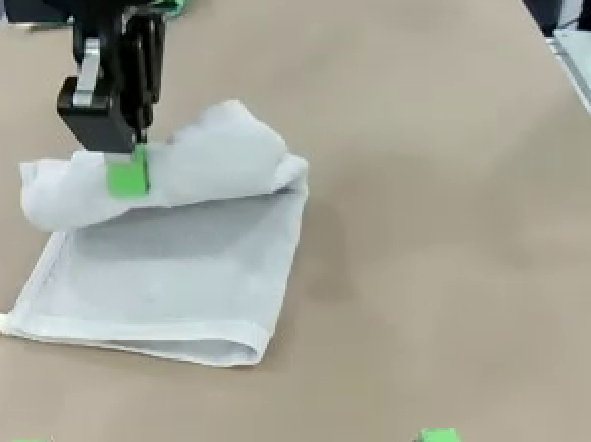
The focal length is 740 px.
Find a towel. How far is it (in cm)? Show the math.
Pixel: (176, 273)
Edge pixels: (25, 212), (298, 242)
Size in pixels = sqrt((298 - 25)^2 + (242 - 212)^2) = 275 px
Real size ≈ 19.1 cm
Distance = focal length * real size / size in pixels = 740 * 19.1 / 275 = 51.4 cm
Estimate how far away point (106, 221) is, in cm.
54.5
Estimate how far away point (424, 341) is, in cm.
45.5
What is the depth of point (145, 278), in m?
0.504
